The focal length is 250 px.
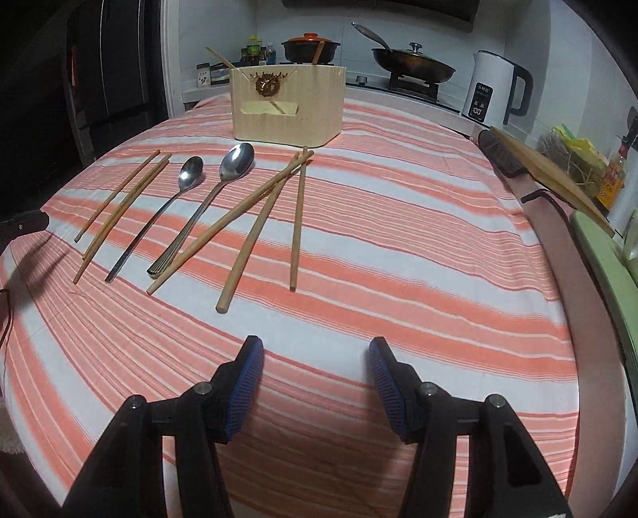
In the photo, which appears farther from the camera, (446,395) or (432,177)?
(432,177)

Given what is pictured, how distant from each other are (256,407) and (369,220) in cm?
17.3

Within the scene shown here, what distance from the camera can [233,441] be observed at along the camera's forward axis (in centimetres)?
9.5

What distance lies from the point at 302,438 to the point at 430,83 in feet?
3.348

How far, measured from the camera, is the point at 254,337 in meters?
0.120

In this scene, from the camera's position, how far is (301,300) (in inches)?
6.03

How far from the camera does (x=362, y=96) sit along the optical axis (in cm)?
54.5

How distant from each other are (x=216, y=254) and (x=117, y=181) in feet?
0.934

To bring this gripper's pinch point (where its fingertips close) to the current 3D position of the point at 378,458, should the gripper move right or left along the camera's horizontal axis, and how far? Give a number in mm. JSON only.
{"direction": "right", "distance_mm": 30}

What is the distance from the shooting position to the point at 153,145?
1.188 feet

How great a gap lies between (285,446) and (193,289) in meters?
0.115

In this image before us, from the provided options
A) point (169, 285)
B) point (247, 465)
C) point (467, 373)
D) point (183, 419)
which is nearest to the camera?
point (183, 419)

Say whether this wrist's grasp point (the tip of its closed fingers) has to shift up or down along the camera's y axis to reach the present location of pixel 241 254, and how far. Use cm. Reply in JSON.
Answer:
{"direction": "up", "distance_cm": 5.1}

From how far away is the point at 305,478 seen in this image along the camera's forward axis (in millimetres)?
85

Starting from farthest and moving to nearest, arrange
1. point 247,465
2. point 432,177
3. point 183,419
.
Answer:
point 432,177 → point 247,465 → point 183,419

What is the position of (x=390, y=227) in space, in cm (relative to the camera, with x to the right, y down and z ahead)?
(6.6, -4.2, 20.5)

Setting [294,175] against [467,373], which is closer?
[467,373]

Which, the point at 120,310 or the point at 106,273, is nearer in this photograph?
the point at 120,310

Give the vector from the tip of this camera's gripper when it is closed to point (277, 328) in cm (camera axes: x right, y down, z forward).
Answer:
(-2.3, -0.6, 1.0)

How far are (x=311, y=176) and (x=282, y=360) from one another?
203 millimetres

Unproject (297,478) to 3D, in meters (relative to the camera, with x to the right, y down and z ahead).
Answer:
(-0.008, 0.095, 0.085)

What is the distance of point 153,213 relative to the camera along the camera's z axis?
21.1 centimetres

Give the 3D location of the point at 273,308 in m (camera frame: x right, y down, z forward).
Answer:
(-0.025, 0.020, 0.148)

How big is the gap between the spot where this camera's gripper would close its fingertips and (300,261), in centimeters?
6.6

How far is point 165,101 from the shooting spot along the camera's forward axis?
64.5 centimetres

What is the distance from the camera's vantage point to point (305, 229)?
0.198 metres

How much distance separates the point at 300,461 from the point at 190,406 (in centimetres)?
6.1
